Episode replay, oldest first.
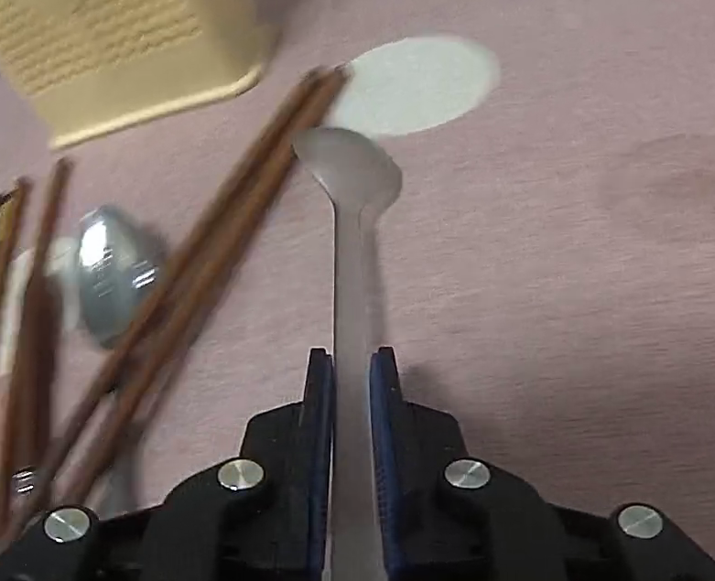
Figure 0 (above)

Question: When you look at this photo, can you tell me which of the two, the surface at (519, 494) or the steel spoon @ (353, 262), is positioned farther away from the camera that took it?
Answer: steel spoon @ (353, 262)

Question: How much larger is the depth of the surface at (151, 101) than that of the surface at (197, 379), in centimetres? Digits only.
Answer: 9.4

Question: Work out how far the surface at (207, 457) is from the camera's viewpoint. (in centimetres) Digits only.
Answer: 14.4

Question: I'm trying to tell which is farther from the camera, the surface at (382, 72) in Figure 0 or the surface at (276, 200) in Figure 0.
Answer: surface at (382, 72) in Figure 0

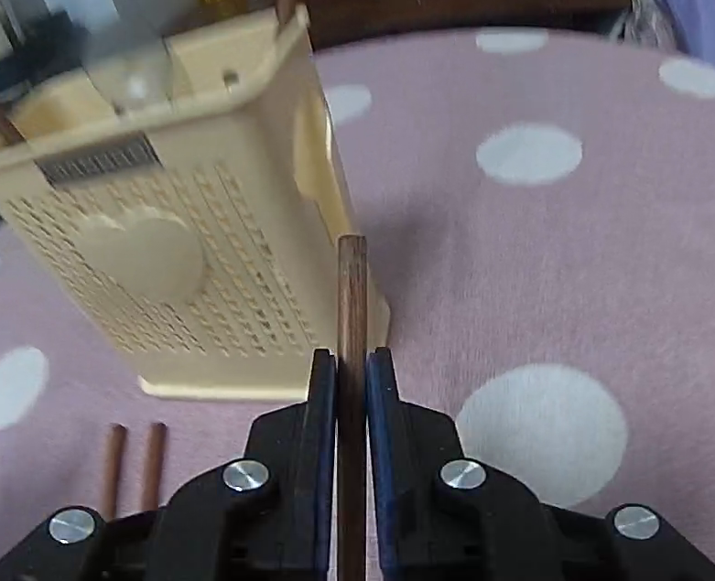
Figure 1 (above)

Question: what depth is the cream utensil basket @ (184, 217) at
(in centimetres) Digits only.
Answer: 18.2

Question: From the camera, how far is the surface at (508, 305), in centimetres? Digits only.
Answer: 26.9

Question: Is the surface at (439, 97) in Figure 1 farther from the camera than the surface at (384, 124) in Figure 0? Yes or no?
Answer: Yes.

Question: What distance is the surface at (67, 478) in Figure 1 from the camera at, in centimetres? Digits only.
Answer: 25.8

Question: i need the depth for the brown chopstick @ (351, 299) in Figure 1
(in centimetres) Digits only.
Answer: 13.7

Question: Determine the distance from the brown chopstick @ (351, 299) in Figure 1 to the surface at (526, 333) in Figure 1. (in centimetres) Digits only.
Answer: 14.3

